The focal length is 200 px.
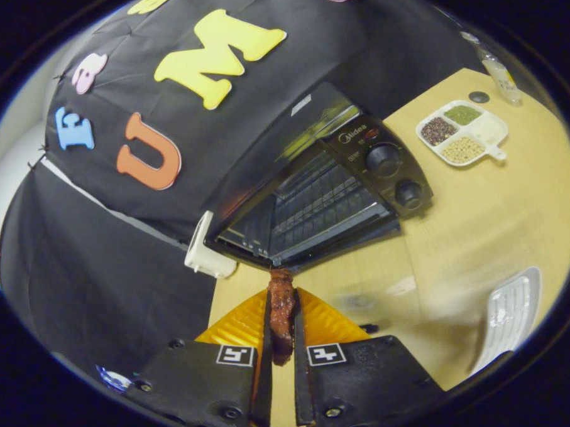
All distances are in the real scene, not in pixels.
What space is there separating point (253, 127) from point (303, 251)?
438 millimetres

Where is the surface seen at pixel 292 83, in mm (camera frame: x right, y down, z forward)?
(22, -414, 448)

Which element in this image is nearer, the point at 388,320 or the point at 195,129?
the point at 388,320

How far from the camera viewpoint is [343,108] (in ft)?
0.589

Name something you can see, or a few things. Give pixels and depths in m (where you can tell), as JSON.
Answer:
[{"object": "wire rack", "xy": [315, 205]}, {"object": "white compartment dish", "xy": [488, 133]}, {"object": "black toaster oven", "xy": [353, 171], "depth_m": 0.203}, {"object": "white ridged tray", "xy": [510, 312]}, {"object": "small bottle", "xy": [501, 76]}, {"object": "wooden table", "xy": [479, 227]}]

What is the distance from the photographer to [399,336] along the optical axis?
0.571ft

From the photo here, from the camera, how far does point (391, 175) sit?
194 mm

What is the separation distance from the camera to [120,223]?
2.255ft

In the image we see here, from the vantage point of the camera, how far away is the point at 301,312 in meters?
0.104

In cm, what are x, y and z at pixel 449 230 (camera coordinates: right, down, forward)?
(22.6, 2.7, 20.7)

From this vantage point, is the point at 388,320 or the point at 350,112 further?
the point at 388,320

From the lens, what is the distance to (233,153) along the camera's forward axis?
1.998ft

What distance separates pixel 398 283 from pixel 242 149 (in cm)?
58.1

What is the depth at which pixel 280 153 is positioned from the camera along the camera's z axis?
9.77 inches

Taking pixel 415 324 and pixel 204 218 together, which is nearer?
pixel 415 324

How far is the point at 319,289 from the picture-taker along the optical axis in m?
0.332

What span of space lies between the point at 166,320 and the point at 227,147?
78.7cm

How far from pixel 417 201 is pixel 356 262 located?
0.507 feet
